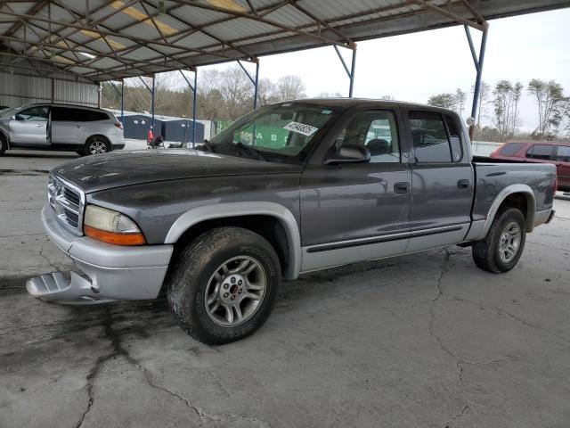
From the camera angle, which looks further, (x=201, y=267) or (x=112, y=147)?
(x=112, y=147)

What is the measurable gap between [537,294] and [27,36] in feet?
76.4

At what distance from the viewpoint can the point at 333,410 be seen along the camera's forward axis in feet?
7.80

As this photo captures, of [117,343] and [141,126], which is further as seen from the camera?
[141,126]

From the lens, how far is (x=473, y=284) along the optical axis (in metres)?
4.68

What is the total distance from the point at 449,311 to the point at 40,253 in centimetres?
413

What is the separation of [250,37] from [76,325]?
1255 cm

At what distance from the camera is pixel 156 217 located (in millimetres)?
2561

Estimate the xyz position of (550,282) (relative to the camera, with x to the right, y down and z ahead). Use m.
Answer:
(3.05, 0.78, 4.99)

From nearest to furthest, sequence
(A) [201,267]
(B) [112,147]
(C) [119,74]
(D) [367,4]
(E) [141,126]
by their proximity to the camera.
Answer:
(A) [201,267] → (D) [367,4] → (B) [112,147] → (C) [119,74] → (E) [141,126]

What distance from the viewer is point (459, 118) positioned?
4.57m

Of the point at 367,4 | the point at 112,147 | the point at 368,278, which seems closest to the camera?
the point at 368,278

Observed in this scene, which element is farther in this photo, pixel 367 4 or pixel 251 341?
pixel 367 4

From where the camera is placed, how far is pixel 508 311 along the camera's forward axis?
4.00m

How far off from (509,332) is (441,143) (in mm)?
1836

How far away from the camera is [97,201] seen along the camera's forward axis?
256 centimetres

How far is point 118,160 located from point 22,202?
4.80 metres

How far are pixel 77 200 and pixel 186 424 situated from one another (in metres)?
1.54

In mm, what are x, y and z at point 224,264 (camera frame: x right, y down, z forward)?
(-389, 326, 2814)

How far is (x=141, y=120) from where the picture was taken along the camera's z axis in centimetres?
3534

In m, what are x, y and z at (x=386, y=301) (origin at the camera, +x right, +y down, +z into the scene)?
(0.94, 0.81, 4.02)

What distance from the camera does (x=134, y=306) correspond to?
350 centimetres

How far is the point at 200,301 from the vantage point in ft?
9.01
